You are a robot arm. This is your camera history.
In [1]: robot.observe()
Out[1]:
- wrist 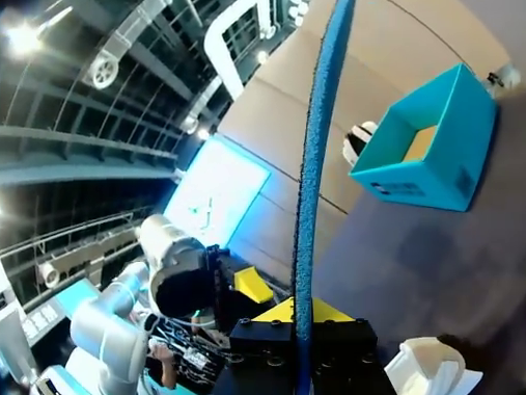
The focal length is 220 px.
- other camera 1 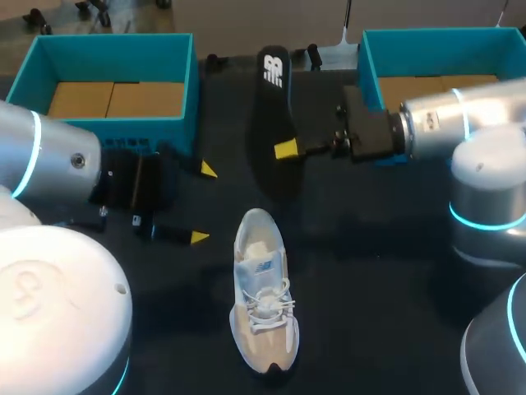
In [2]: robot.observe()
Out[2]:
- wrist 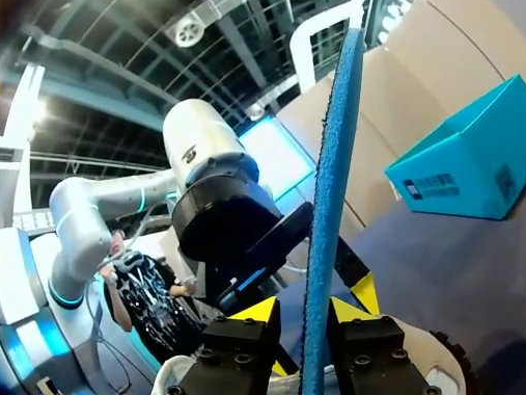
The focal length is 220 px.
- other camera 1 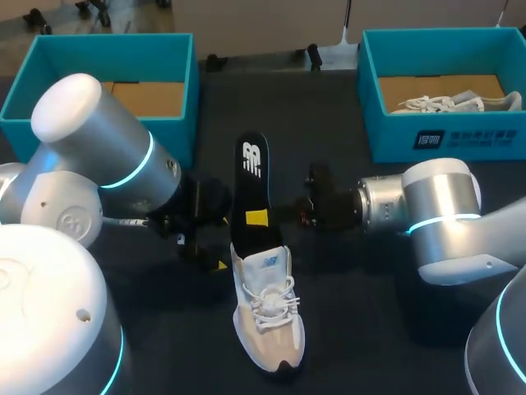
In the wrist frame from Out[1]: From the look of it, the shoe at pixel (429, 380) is 10 cm from the camera.
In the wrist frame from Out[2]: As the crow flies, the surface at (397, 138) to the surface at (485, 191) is 183 cm.
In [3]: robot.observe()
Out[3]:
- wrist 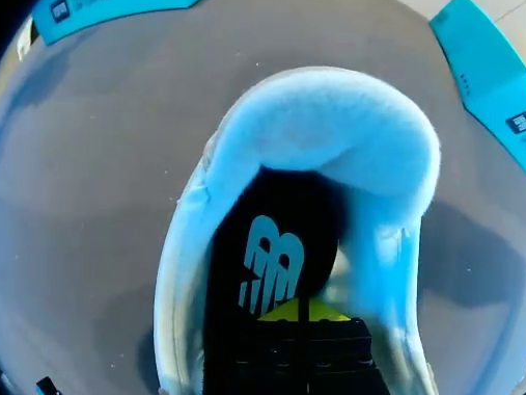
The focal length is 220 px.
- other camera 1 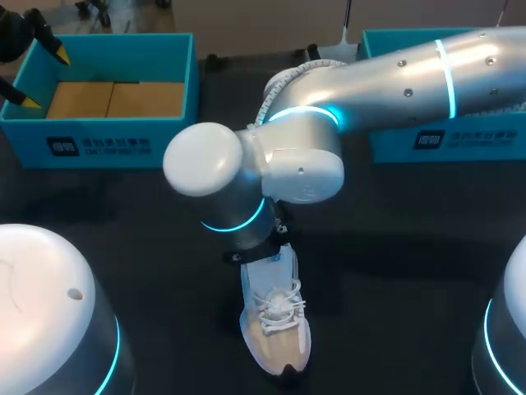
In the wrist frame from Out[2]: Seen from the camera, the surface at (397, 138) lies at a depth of 167 cm.
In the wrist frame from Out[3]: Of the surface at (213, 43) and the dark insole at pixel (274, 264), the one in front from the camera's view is the dark insole at pixel (274, 264).
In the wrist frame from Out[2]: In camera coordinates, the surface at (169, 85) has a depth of 451 cm.
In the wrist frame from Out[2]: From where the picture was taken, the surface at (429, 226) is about 35 cm away.
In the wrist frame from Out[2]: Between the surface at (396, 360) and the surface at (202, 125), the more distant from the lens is the surface at (202, 125).
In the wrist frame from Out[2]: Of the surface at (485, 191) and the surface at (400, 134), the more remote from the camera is the surface at (400, 134).
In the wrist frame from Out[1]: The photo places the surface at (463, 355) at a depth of 13 cm.
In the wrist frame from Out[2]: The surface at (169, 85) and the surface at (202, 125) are 550 cm apart.
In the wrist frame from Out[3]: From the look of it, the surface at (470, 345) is 13 cm from the camera.
